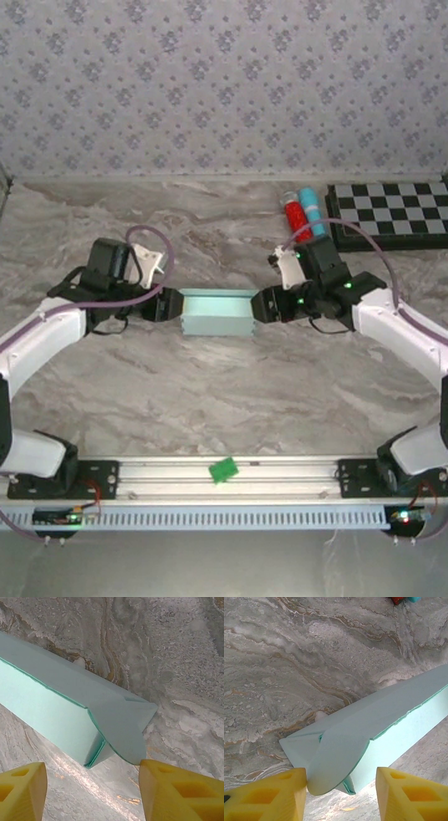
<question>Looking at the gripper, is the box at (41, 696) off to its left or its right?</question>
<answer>Going by the photo, left.</answer>
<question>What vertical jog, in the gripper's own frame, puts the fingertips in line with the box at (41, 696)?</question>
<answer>Go 0.014 m up.</answer>
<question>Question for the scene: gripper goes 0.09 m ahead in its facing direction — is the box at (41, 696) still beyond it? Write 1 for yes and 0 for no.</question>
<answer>0</answer>
